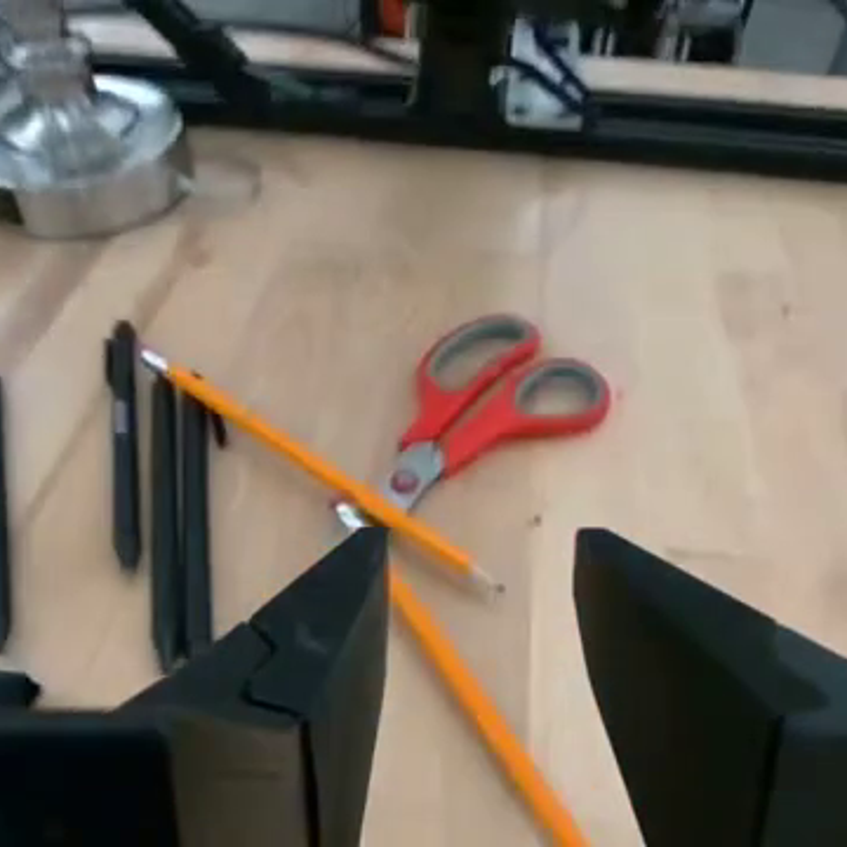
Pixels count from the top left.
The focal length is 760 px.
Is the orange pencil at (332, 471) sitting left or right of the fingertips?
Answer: left
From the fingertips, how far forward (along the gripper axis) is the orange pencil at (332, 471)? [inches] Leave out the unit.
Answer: 6.6
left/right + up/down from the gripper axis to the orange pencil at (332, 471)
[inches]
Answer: 1.5 to the left, 2.4 down
